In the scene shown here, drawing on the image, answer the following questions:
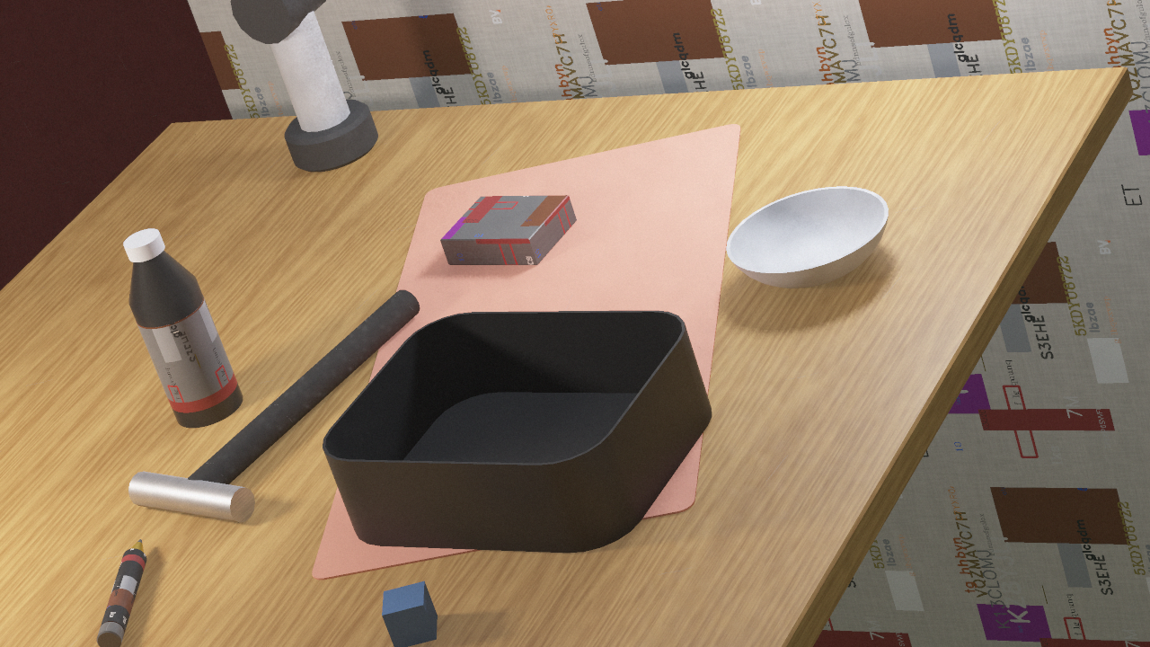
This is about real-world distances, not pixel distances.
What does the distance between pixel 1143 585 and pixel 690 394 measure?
0.918 metres

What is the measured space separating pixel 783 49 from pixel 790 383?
62.6 cm

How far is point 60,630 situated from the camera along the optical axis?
233.4 cm

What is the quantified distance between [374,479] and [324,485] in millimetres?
148

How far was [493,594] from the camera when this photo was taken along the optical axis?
2.205 metres

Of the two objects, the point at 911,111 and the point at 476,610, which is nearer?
the point at 476,610

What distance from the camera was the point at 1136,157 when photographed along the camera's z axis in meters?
2.794

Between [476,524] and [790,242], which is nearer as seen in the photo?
[476,524]

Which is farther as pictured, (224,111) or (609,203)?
(224,111)

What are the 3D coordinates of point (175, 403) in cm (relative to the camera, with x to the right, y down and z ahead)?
(-32.1, 6.5, 254.3)

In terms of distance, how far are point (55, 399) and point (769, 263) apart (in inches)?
24.64

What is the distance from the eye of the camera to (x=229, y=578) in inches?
91.66

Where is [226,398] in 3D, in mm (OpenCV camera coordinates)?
(-280, 60, 2544)

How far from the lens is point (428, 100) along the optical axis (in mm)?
3100

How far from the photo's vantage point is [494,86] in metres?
3.055

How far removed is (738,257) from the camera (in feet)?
8.129

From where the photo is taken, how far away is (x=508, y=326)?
240.1 centimetres

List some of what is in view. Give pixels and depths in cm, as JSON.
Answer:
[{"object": "hammer", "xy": [269, 425], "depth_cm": 246.7}, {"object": "box", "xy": [508, 230], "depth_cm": 263.0}]
